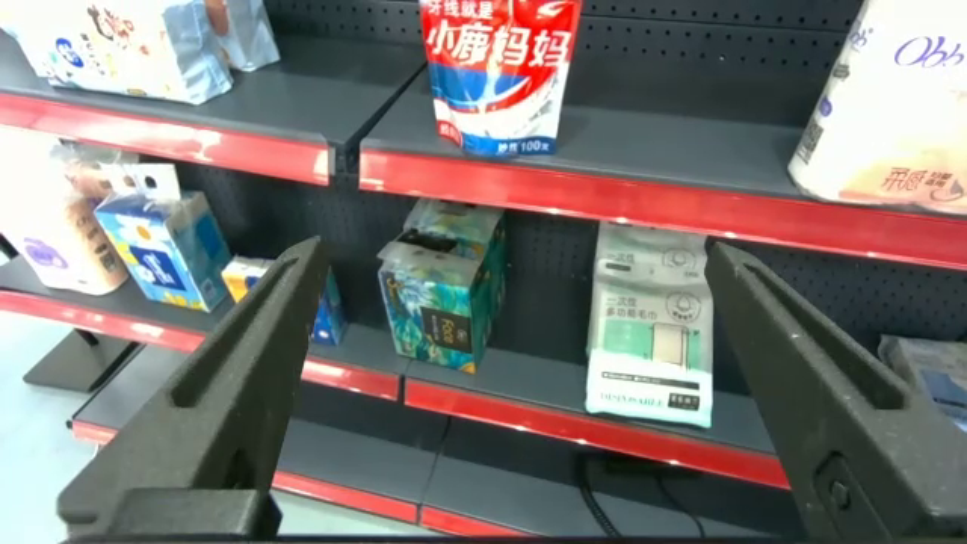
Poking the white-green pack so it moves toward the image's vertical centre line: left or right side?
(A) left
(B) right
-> B
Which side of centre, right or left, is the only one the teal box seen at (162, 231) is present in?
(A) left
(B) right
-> A
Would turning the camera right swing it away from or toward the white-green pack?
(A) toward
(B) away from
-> A
